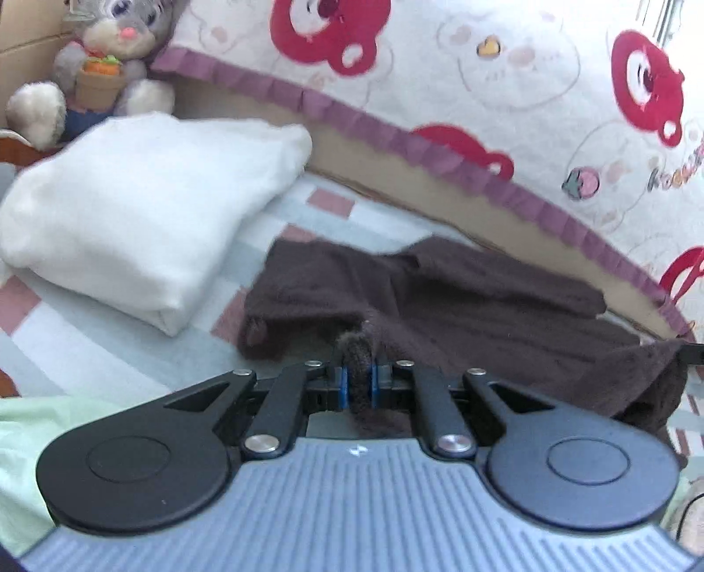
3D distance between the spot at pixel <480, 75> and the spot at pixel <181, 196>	45.2 cm.
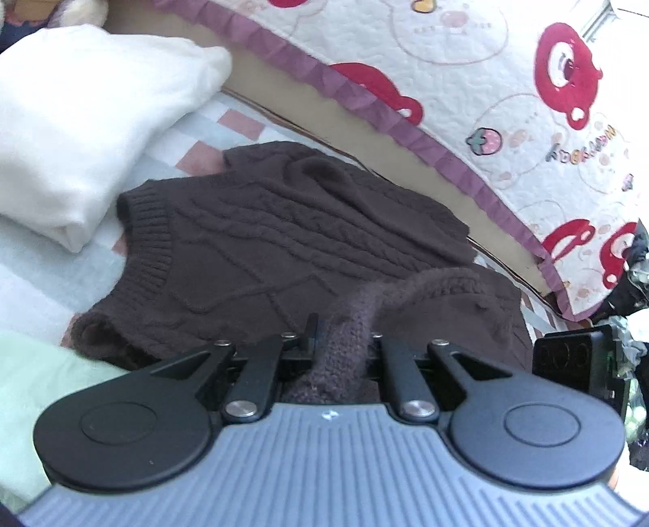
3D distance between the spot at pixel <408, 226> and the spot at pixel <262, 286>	26.7 cm.
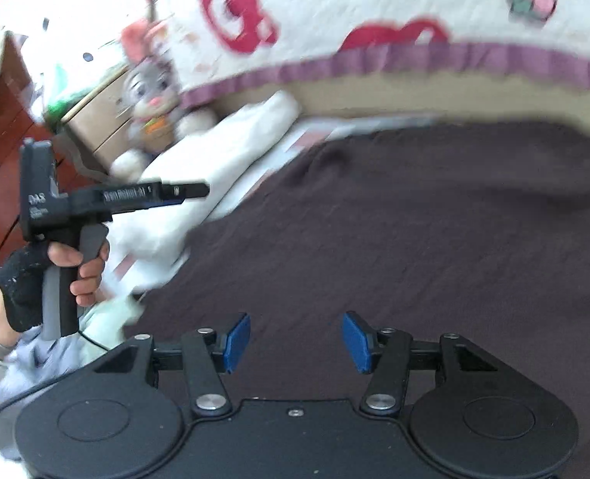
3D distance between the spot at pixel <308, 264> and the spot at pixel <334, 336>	8.8 cm.
